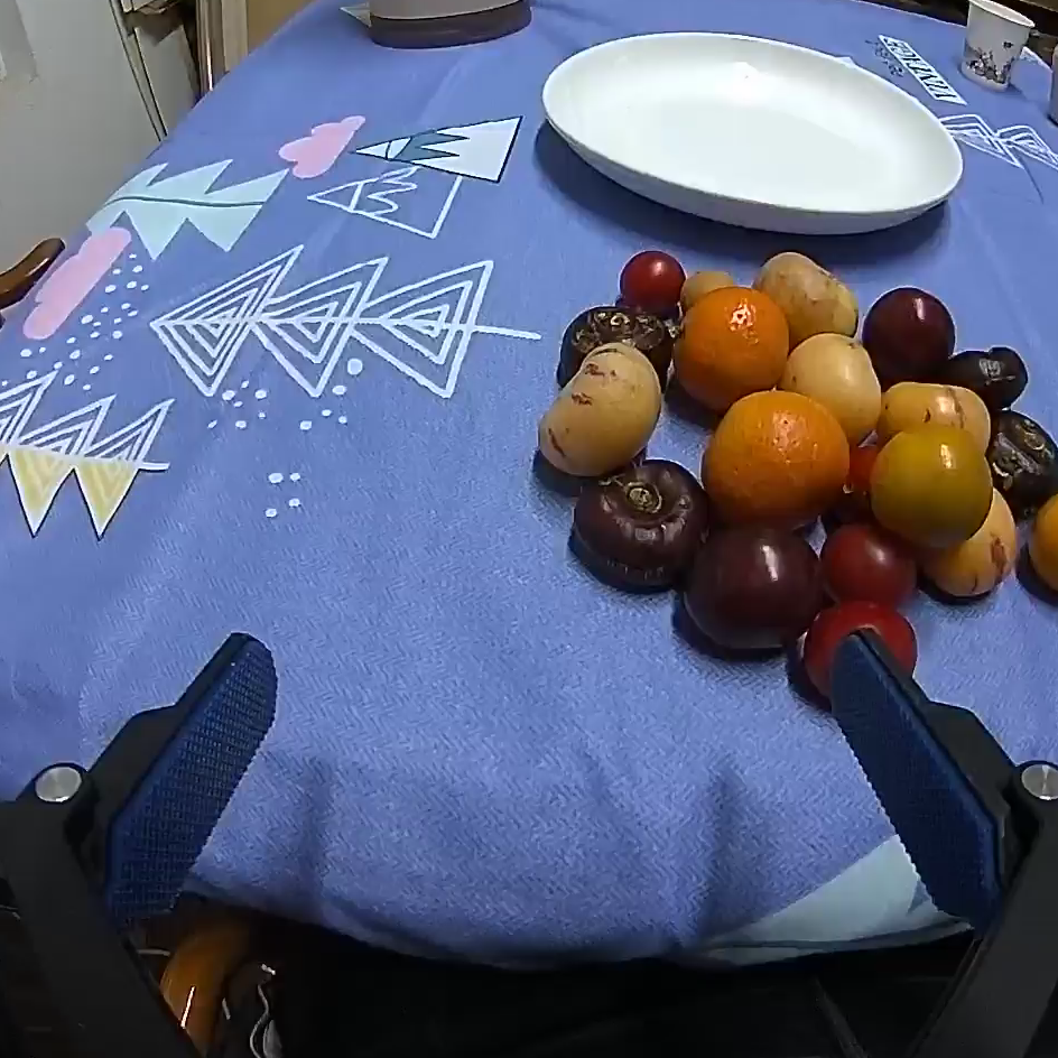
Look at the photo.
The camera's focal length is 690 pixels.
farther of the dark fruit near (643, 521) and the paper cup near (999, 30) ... The paper cup
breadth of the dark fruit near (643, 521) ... 0.04 m
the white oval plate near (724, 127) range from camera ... 0.41 m
